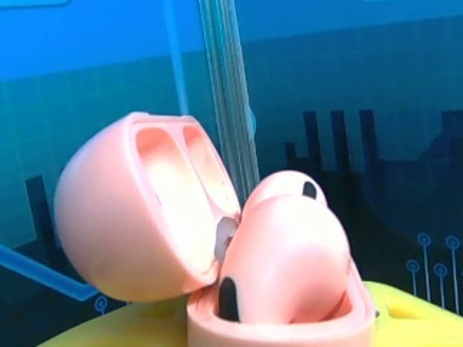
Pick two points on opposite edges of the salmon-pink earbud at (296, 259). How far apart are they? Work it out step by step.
Actual span: about 1.4 cm
Endpoints: (225, 259), (350, 259)
Span in pixels = 350 - 225 = 125 px
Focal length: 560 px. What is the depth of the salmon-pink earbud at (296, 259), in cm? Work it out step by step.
Depth = focal length * actual span / span in pixels = 560 * 1.4 / 125 = 6.3 cm
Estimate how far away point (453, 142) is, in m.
0.662
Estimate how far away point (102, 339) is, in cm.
7.0
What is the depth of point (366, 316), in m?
0.063
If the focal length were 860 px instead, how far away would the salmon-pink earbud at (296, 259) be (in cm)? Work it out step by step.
Depth = focal length * actual span / span in pixels = 860 * 1.4 / 125 = 9.6 cm
